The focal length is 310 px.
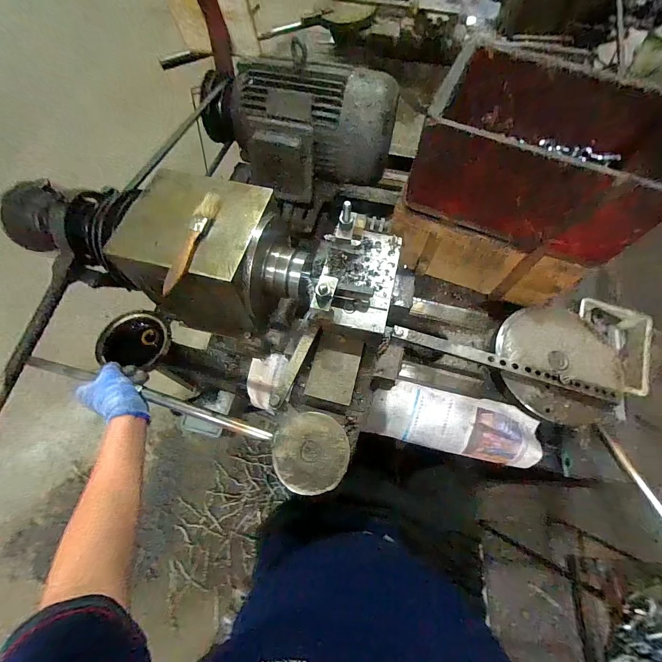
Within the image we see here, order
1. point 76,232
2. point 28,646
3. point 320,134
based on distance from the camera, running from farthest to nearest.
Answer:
point 320,134, point 76,232, point 28,646

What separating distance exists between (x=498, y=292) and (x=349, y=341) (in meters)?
0.392

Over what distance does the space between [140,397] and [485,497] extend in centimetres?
129.8

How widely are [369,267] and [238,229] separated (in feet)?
0.671

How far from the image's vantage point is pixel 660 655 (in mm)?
464

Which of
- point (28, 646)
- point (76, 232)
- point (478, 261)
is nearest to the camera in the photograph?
point (28, 646)

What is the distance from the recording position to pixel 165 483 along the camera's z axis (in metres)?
1.188

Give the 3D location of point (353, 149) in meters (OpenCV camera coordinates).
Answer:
(0.041, -0.339, 0.585)

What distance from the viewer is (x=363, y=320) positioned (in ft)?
1.495

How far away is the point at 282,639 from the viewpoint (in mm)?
401

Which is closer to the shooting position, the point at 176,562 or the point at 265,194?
the point at 265,194

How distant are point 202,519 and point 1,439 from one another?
0.911m

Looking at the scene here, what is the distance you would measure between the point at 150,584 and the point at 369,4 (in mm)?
1977

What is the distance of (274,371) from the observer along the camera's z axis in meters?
0.616

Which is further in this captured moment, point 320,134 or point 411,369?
point 320,134

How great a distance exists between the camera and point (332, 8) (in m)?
0.957

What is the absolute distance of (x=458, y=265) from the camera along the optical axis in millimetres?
648

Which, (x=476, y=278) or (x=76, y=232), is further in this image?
(x=476, y=278)

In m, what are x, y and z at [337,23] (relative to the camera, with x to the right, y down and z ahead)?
(0.021, -0.932, 0.951)

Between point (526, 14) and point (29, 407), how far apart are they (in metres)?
1.417

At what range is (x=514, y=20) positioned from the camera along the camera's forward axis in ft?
2.847

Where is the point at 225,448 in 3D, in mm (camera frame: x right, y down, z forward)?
(-417, 462, 1236)

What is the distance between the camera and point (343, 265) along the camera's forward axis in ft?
1.614
